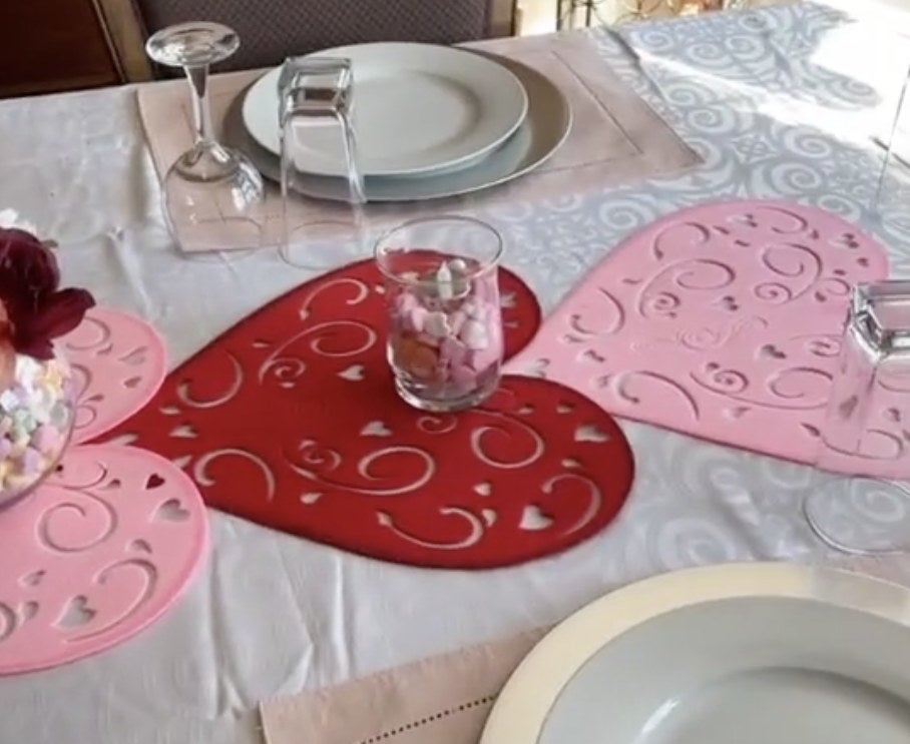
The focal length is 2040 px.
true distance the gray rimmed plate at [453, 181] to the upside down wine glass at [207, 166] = 0.20 metres
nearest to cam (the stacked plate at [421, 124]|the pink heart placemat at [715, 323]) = the pink heart placemat
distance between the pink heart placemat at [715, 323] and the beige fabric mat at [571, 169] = 0.25 metres
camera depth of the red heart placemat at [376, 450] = 1.40 metres
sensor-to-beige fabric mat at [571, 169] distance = 1.69 metres
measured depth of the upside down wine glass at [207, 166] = 1.66 metres
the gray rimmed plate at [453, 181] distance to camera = 1.67 metres
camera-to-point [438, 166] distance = 1.66 metres
